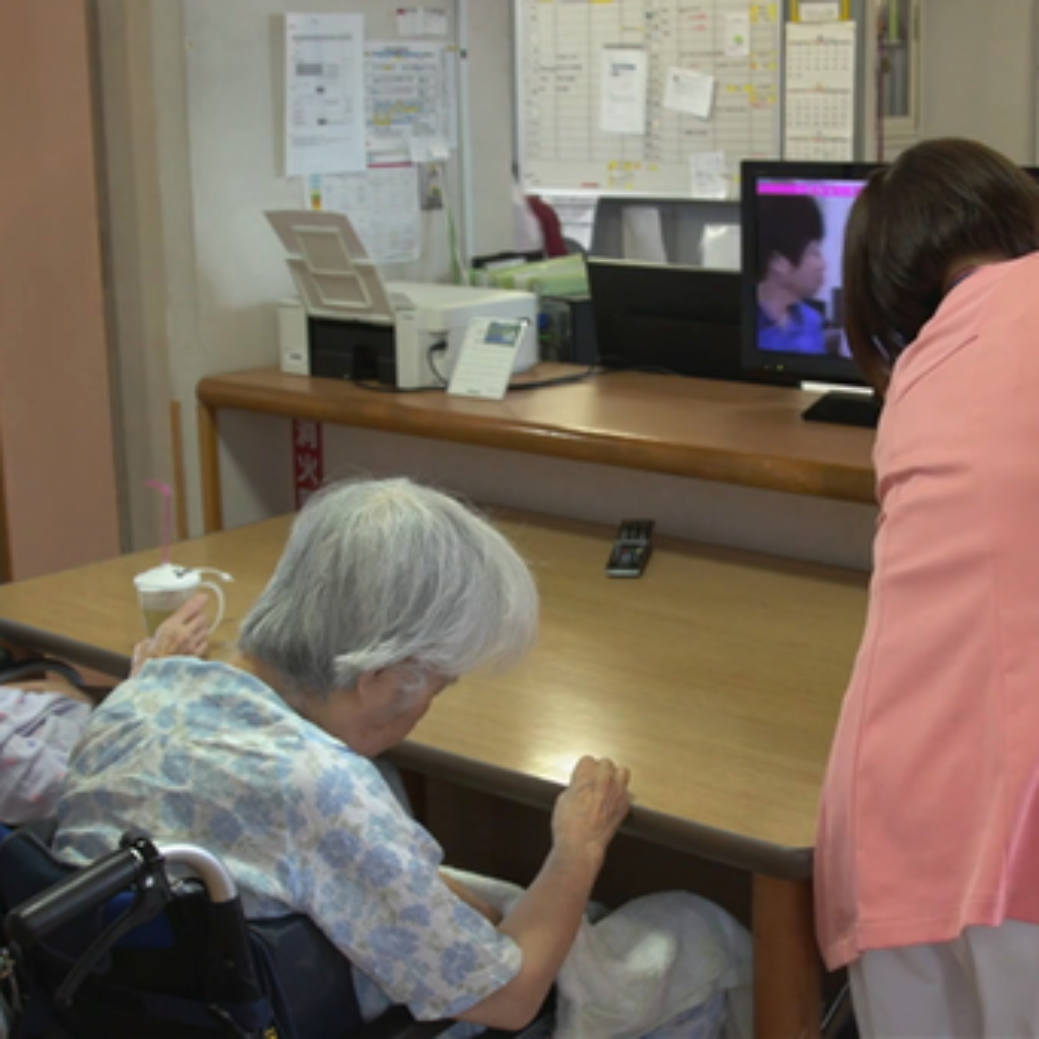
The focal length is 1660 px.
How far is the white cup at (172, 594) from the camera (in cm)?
228.3
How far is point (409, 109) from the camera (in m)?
3.535
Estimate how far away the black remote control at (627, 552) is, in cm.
262.6
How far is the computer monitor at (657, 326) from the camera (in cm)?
319.1
